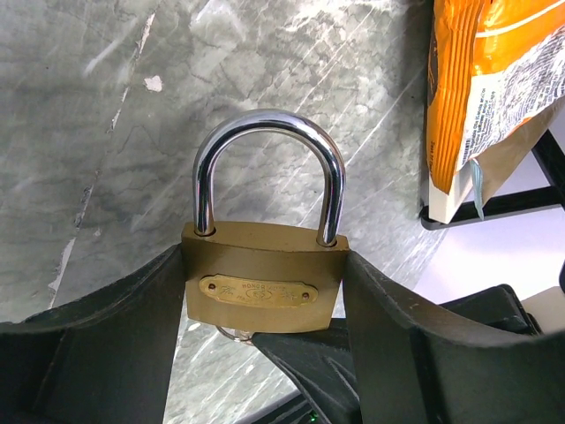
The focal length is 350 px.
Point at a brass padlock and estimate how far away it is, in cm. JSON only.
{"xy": [259, 277], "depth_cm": 14.0}
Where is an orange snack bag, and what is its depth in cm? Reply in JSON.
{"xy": [497, 62], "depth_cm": 18.1}
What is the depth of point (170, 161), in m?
0.142
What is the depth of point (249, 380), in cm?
30.1
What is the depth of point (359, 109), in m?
0.223
